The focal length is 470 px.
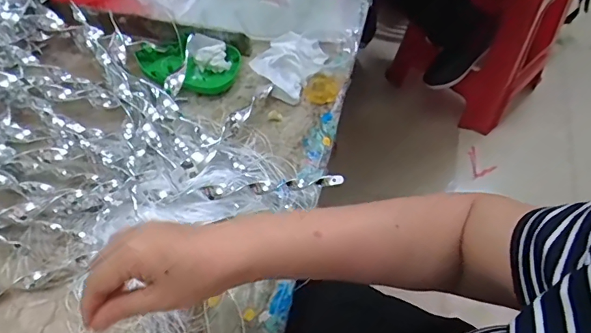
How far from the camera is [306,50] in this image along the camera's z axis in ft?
1.994

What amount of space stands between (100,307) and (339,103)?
0.377 meters

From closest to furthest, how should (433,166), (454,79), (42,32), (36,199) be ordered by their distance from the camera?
(36,199), (42,32), (454,79), (433,166)

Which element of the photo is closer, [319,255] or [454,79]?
[319,255]

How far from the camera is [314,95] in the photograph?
0.599m

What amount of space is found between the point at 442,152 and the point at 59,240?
4.171ft

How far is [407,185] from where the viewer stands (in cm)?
167.0

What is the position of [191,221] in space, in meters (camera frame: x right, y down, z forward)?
(-0.108, 0.057, 0.484)

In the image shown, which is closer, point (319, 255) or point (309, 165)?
point (319, 255)

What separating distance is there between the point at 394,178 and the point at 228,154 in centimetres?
122.0

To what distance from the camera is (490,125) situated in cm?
150.6

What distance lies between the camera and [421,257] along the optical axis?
36.5cm

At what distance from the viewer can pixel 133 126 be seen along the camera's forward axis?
1.712 feet

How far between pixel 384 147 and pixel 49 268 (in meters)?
1.302

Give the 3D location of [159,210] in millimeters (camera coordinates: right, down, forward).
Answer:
(-143, 46, 492)

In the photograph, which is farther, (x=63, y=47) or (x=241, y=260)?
(x=63, y=47)

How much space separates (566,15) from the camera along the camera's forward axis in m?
1.603

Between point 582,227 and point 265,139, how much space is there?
14.26 inches

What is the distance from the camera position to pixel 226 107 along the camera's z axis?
0.592 meters

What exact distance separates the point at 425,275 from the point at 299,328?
0.633 feet

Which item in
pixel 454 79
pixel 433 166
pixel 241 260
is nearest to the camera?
pixel 241 260

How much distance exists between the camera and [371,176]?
1716mm

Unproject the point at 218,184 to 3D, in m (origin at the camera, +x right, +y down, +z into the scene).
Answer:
(-0.082, 0.019, 0.497)
